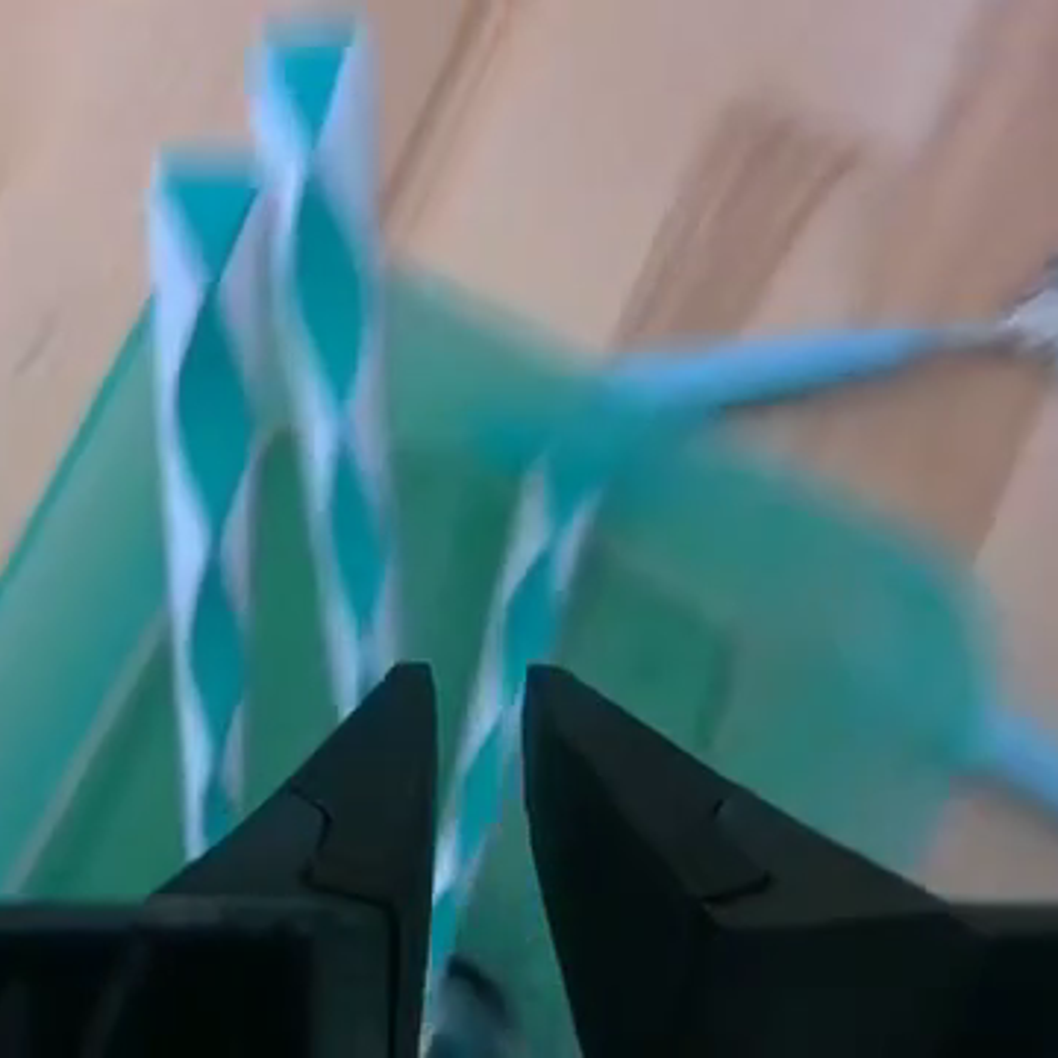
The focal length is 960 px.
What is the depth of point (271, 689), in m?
0.189
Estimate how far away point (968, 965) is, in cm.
3.7
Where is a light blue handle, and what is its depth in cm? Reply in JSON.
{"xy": [695, 377], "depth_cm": 19.0}
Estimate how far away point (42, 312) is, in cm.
19.7
